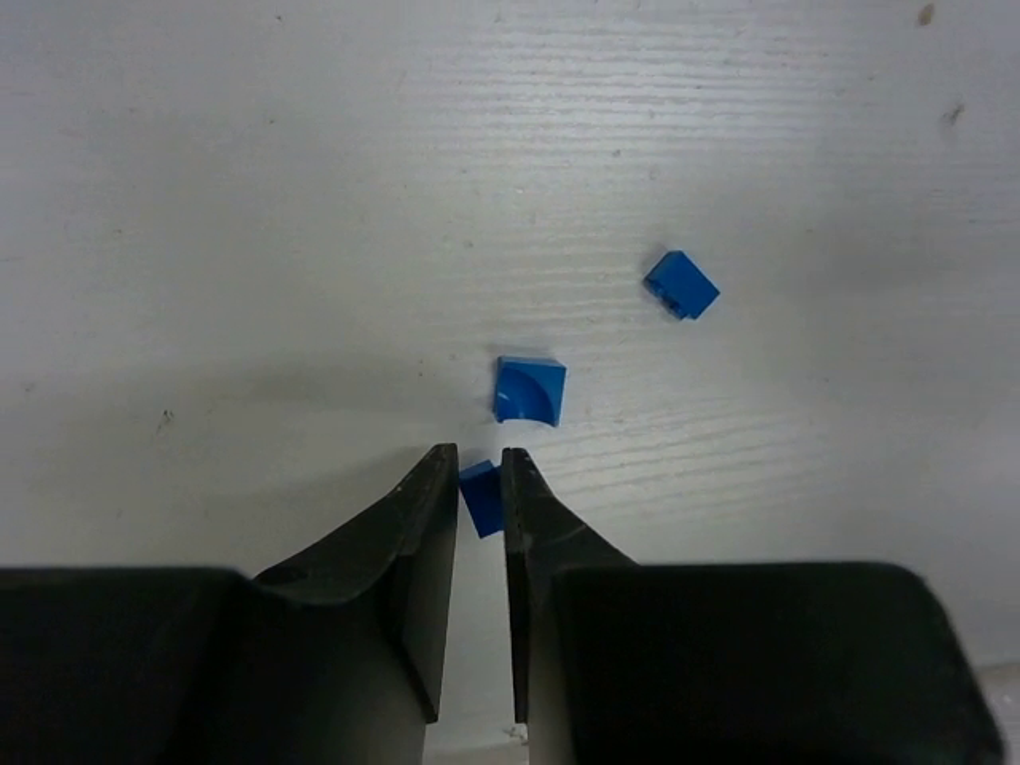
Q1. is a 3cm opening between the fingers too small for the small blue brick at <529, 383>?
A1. nope

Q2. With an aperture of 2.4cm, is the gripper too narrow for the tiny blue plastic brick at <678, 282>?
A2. nope

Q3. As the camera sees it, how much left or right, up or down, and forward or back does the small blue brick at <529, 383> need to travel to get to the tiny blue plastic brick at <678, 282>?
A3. 3.8cm right; 2.5cm up; 0.0cm forward

